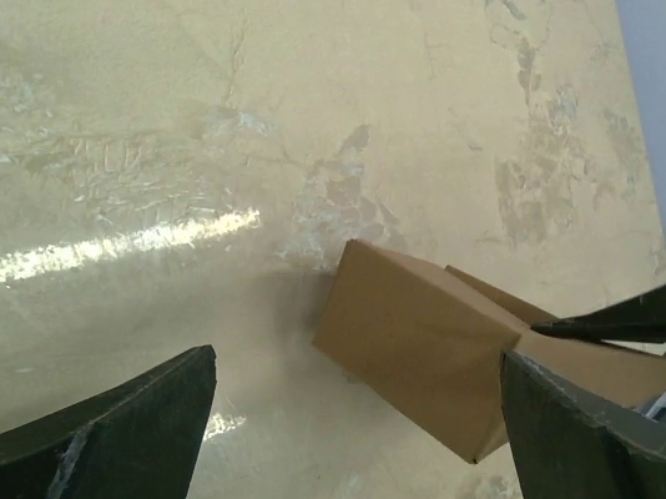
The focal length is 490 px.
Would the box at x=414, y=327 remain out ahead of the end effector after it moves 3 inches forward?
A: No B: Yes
A
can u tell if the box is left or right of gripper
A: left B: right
B
